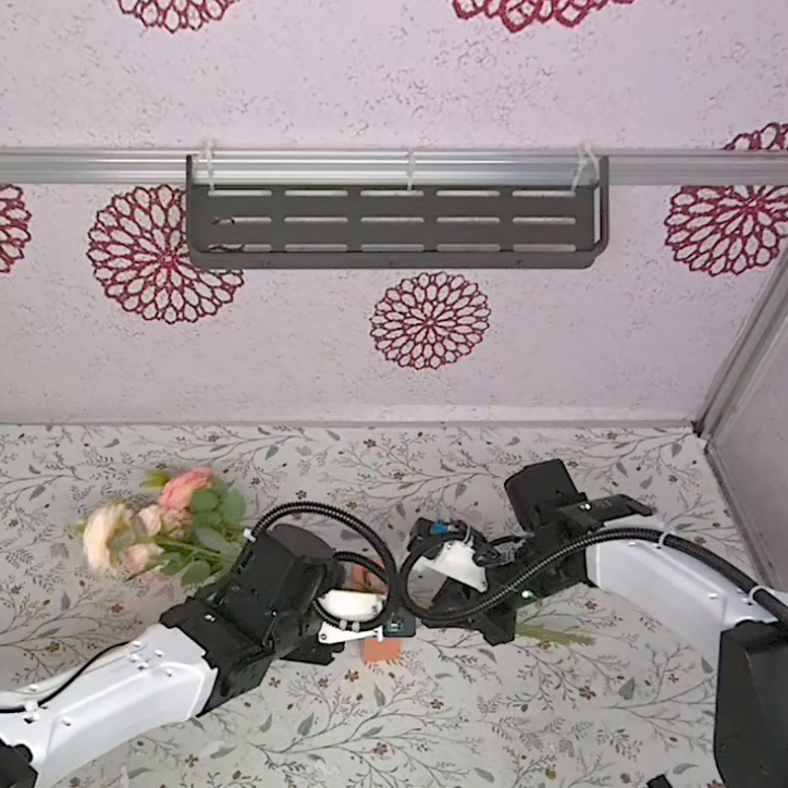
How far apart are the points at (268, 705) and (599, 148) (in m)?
0.754
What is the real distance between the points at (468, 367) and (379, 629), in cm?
59.7
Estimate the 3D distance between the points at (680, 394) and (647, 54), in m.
0.531
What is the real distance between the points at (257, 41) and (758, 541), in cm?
94.3
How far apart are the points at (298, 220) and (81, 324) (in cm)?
36.4
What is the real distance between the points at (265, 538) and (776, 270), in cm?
84.6
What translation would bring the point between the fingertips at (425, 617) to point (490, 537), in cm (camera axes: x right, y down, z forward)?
5.4, -9.5, -8.3
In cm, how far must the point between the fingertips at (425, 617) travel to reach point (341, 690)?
13.9
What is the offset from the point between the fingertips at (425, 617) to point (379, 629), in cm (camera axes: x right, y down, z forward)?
-7.1, -1.3, -17.5
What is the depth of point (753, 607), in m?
0.543
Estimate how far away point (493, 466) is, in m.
1.202
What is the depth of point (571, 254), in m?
0.953
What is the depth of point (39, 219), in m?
1.016
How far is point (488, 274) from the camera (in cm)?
109.1
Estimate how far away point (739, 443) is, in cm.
123.5
